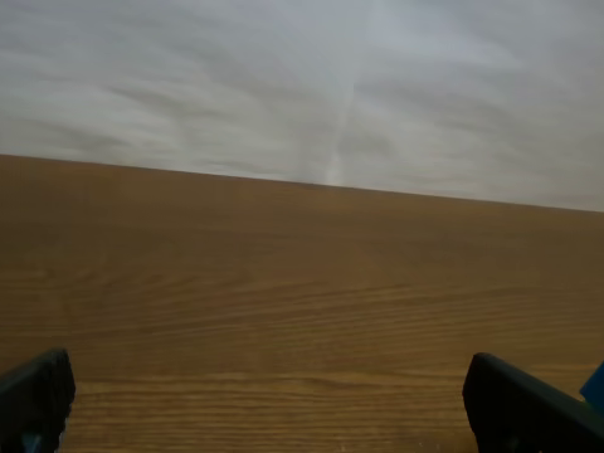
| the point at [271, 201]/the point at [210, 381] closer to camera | the point at [210, 381] |
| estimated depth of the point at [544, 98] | 715 mm |
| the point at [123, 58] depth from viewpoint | 516 mm |
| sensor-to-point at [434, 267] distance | 529 mm |
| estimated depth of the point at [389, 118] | 660 mm |
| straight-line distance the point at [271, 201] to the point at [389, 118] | 237 mm |
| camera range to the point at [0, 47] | 471 mm |
